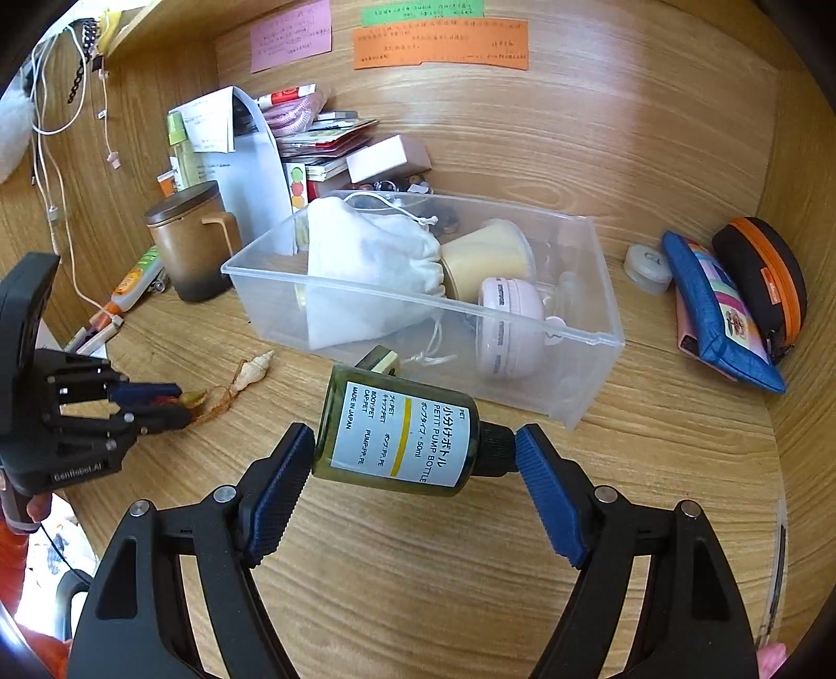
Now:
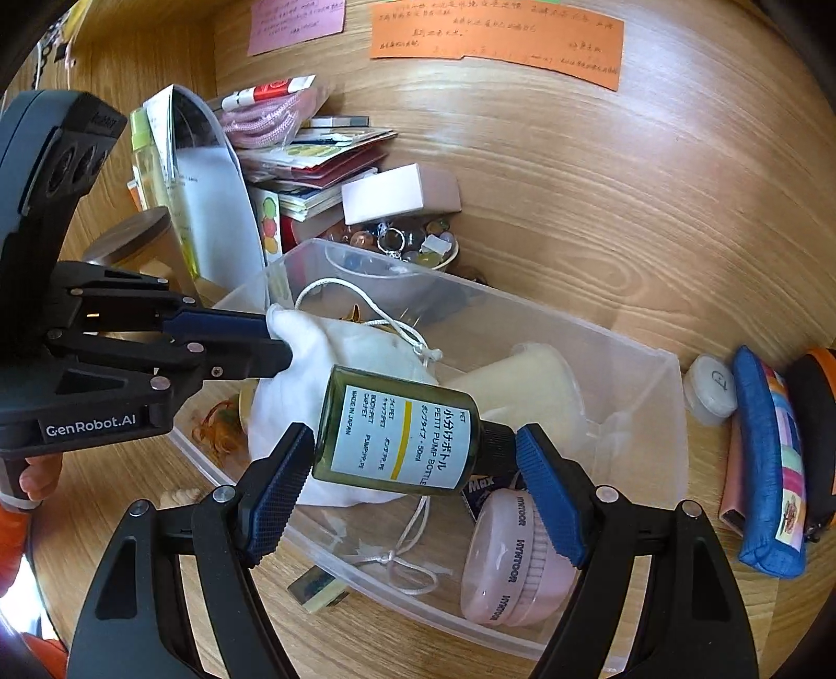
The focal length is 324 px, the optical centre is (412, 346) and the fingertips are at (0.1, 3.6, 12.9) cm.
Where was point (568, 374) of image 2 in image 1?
[524, 243]
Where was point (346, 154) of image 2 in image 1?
[349, 135]
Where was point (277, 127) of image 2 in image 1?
[297, 120]
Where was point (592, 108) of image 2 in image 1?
[512, 84]
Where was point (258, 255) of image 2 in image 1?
[288, 209]
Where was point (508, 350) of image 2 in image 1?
[479, 225]
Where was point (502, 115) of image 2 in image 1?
[452, 98]
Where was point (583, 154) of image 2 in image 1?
[511, 115]
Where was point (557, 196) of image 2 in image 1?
[498, 147]
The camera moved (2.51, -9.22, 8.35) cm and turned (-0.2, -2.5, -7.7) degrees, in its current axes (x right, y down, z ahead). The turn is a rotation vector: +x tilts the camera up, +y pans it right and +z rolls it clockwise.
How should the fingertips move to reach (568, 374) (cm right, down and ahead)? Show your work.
Same point in image 1: (524, 243)
Lens distortion: too large to triangulate
Estimated depth ≈ 13.8 cm
Right of the camera ≈ 7.2 cm
Down from the camera ≈ 1.3 cm
From the fingertips = (right, down, depth) - fingertips = (7.2, 1.3, 13.8) - (0.1, 3.6, 12.9) = (7.1, -2.3, 0.9) cm
Is that point where the fingertips would close? no
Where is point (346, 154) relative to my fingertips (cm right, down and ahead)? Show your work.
Same point in image 1: (349, 135)
Lens distortion: large, but it mostly cancels out here
Corrected for the turn = (349, 135) rotated by (0.2, 2.5, 7.7) degrees = (392, 129)
Parallax in x = 392 - 346 = 46 px
Pixels from centre = 392 - 412 = -20 px
Depth = (focal length × move right - pixels from centre × move ahead) / parallax = (324 × 2.51 - (-20) × 8.35) / 46 = (813.24 - (-167)) / 46 = 980.24 / 46 = 21.3 cm
Right of the camera ≈ -5.1 cm
Down from the camera ≈ -14.8 cm
From the fingertips = (right, down, depth) - fingertips = (-5.1, -14.8, 21.3) - (0.1, 3.6, 12.9) = (-5.2, -18.4, 8.4) cm
Is that point where the fingertips would close? no
